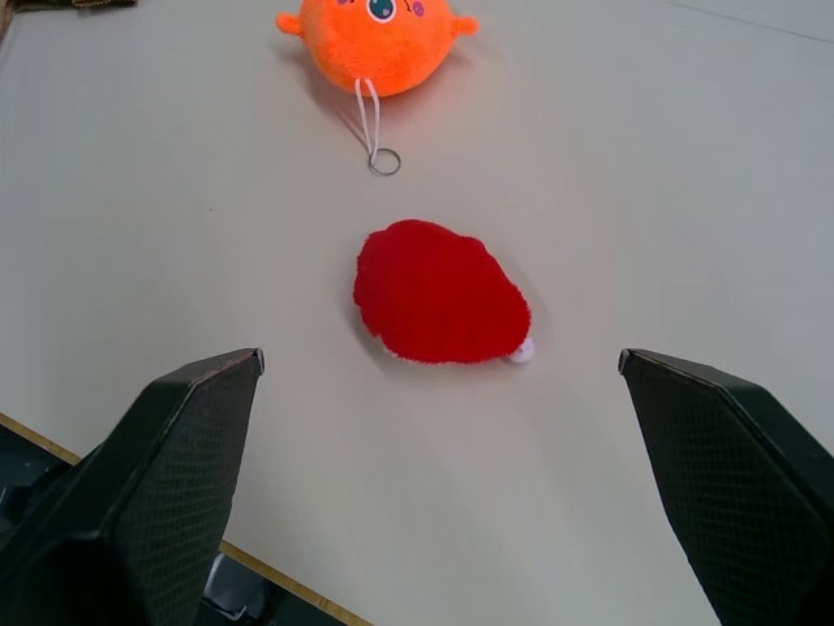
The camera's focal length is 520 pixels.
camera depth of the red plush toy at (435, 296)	24.1 cm
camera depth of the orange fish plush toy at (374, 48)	29.0 cm
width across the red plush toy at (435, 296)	8.2 cm
